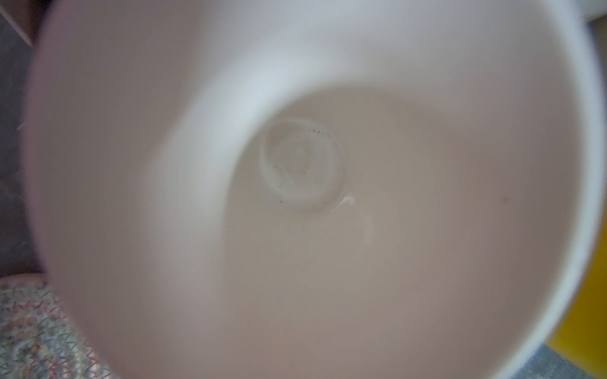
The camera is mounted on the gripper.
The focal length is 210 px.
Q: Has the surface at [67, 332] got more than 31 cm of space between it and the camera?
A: no
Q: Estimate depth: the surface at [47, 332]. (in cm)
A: About 12.9 cm.
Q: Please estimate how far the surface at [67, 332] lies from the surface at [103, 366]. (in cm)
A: About 2.9 cm, straight-line.
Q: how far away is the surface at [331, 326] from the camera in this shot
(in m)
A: I'd say 0.067 m.
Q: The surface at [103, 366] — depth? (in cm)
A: 13.3 cm or so.
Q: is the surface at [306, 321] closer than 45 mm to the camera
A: no
